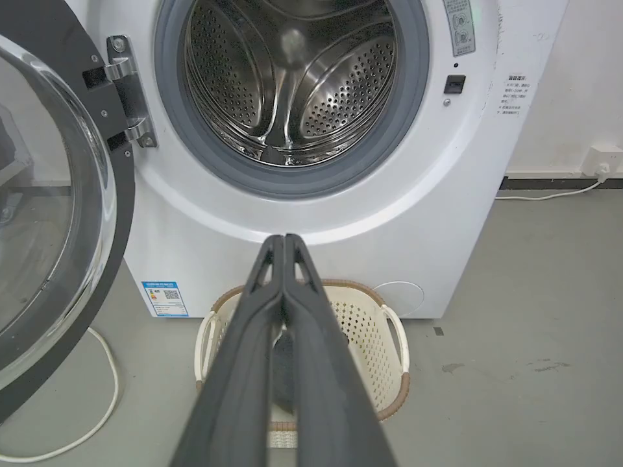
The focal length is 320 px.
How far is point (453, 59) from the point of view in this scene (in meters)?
0.379

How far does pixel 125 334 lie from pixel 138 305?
77 mm

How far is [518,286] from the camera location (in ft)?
2.557

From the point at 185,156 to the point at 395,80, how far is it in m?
0.307

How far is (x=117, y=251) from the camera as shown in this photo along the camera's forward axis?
39.5cm

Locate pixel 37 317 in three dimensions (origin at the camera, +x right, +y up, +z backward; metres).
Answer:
(-0.274, -0.085, -0.293)

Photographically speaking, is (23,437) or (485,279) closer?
(23,437)

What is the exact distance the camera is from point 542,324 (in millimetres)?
696

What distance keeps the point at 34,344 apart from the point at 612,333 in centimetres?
97.9

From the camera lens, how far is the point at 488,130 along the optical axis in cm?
41.5

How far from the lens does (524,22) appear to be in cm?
33.9

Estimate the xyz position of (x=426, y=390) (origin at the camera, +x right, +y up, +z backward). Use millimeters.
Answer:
(207, -285, -585)

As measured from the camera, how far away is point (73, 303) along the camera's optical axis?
275 mm

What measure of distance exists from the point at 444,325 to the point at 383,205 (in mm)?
351

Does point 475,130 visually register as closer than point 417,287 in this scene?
Yes

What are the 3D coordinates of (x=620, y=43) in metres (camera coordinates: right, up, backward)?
(0.831, 0.511, -0.823)

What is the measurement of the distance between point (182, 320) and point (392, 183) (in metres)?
0.532

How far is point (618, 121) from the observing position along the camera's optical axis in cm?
96.0

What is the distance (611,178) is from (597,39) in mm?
491

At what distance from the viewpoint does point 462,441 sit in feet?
1.707

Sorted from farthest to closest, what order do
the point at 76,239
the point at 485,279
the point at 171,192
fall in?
the point at 485,279 → the point at 171,192 → the point at 76,239

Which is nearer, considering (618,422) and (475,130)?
(475,130)

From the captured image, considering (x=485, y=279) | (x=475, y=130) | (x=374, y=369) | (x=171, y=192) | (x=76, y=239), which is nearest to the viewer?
(x=76, y=239)
